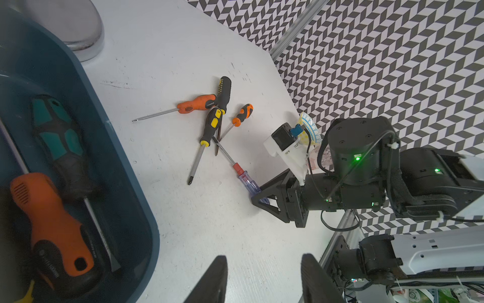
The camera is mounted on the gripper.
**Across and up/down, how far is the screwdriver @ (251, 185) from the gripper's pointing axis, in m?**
left: 0.007 meters and down: 0.102 meters

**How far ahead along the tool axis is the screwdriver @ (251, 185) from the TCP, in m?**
about 0.214 meters

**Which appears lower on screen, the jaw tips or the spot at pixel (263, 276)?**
the spot at pixel (263, 276)

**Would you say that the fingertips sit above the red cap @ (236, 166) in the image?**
no

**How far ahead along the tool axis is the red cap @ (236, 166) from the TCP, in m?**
about 0.230 meters

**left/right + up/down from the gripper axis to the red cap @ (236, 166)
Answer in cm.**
left: 3.7 centimeters and down: 7.2 centimeters

